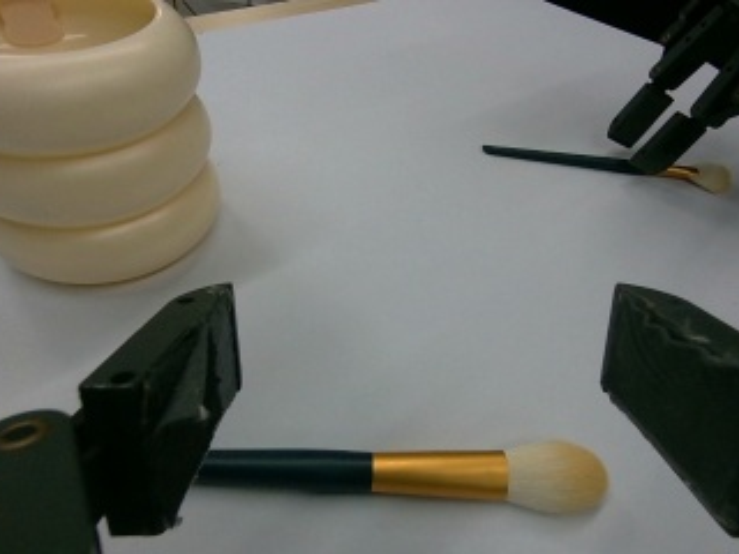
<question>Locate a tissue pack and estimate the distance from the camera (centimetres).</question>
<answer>no tissue pack in view</answer>
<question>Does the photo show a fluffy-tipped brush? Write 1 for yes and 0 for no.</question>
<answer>1</answer>
